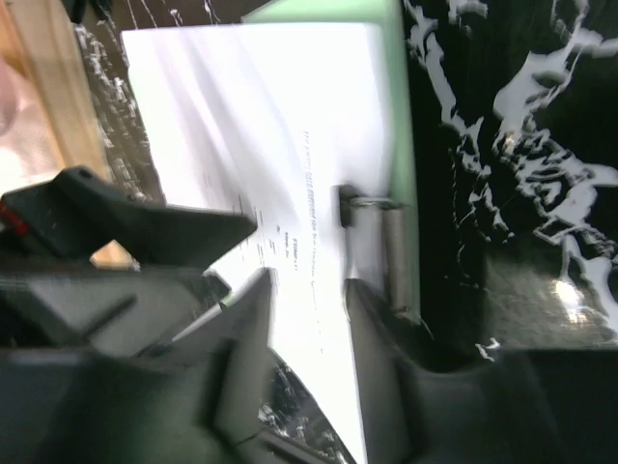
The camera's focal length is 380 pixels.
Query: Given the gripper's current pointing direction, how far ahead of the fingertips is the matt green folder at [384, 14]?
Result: About 64 millimetres along the axis.
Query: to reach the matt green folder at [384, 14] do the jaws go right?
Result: Yes
